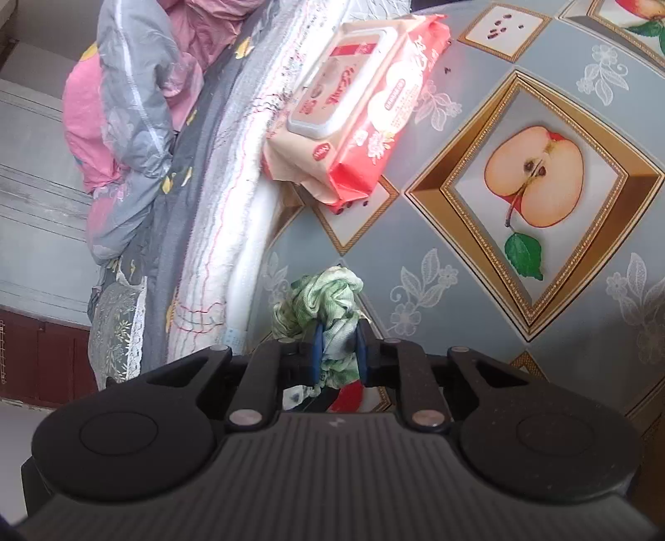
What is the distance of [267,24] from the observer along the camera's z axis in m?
0.46

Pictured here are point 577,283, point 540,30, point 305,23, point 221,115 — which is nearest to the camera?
point 577,283

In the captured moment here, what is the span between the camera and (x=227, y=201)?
30.1 cm

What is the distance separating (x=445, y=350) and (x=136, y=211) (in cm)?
86.4

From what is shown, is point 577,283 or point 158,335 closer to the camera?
point 577,283

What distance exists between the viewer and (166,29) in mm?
488

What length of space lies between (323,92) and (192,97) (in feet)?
2.21

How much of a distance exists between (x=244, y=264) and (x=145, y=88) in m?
0.54

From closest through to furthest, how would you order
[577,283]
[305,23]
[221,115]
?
[577,283] → [305,23] → [221,115]

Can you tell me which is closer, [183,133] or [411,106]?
[411,106]

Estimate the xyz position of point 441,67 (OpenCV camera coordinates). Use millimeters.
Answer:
(91, -165, 227)

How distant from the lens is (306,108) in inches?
9.64

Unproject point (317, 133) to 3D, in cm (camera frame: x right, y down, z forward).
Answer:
(-1.6, -9.3, 22.7)

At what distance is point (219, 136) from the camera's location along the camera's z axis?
42.6 cm

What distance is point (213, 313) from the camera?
0.28 metres

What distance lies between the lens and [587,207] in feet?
0.45

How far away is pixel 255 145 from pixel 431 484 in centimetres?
33.0

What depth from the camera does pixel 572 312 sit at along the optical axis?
0.13m

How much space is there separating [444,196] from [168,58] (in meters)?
0.71

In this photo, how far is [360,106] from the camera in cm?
20.8

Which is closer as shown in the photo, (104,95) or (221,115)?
(221,115)

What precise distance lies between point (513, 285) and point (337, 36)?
275 millimetres

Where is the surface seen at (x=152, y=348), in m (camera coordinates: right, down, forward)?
(-0.268, 0.134, 0.377)
